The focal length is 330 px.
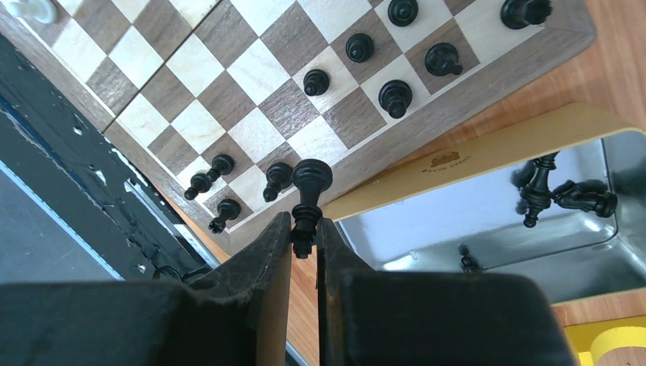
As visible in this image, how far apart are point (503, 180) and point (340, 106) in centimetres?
13.2

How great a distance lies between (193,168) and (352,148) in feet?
0.397

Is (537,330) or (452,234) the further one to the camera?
(452,234)

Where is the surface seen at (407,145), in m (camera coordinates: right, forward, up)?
(0.054, 0.215, 0.024)

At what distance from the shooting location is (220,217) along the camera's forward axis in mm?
246

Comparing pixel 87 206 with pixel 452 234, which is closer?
pixel 452 234

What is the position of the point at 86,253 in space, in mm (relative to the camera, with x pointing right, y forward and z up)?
(-255, 351, -76)

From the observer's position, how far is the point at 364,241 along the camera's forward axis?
0.284 m

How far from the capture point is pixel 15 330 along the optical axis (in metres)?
0.031

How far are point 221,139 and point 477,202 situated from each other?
7.67 inches

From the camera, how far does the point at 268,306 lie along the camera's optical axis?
0.072 m

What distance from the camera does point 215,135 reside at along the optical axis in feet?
0.764

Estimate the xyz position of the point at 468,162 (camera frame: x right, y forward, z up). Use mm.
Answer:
(89, 203, 13)

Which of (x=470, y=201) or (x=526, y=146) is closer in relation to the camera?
(x=526, y=146)

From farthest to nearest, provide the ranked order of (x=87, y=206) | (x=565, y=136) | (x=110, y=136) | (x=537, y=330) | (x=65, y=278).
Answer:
(x=65, y=278) > (x=87, y=206) > (x=110, y=136) > (x=565, y=136) > (x=537, y=330)

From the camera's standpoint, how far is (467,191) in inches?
9.80

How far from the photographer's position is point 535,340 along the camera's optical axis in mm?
31

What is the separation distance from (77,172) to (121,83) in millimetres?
133

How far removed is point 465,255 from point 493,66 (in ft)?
0.504

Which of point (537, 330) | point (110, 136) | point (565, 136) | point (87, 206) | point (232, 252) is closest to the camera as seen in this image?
point (537, 330)

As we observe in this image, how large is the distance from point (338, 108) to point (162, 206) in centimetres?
19.9

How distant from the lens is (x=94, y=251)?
1.137 ft

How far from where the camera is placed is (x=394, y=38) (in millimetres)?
186
